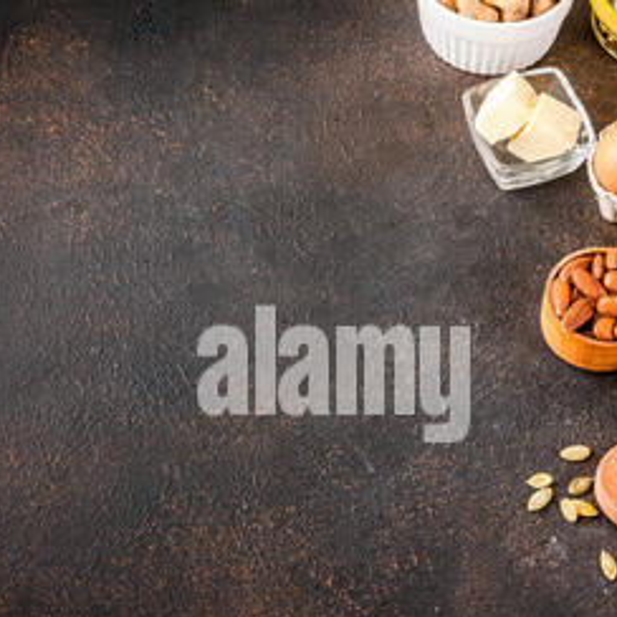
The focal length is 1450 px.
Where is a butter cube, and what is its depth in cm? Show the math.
Location: (504, 109)
Opposite edges: (486, 140), (524, 79)
Size in pixels = sqrt((524 - 486)^2 + (140 - 79)^2) = 72 px
Actual size ≈ 4.2 cm
Depth = focal length * actual size / size in pixels = 1450 * 4.2 / 72 = 84.6 cm
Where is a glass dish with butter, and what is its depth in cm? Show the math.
Location: (529, 127)
Opposite edges: (461, 97), (587, 152)
Size in pixels = sqrt((587 - 461)^2 + (152 - 97)^2) = 137 px
Actual size ≈ 8.3 cm
Depth = focal length * actual size / size in pixels = 1450 * 8.3 / 137 = 87.8 cm
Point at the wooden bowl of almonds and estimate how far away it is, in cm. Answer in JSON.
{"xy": [603, 309], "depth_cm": 80.7}
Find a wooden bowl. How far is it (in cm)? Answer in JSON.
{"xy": [590, 345], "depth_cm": 81.1}
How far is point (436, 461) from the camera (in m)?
0.836
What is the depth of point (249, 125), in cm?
92.6
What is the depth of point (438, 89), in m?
0.927
